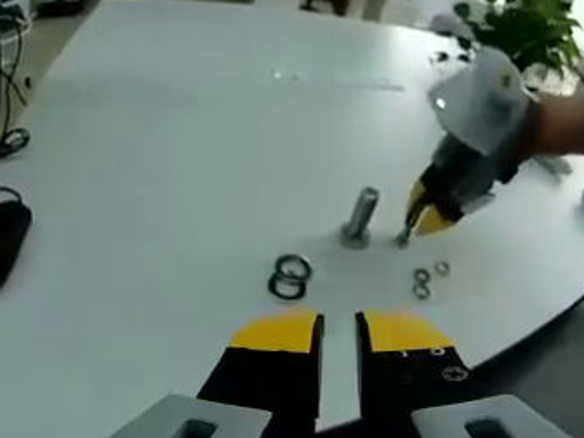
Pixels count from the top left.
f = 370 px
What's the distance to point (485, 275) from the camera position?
15.7 inches
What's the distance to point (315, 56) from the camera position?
32.2 inches
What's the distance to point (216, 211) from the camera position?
16.0 inches
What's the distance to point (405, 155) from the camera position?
22.0 inches
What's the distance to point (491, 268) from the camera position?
16.1 inches
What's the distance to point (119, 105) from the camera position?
20.4 inches
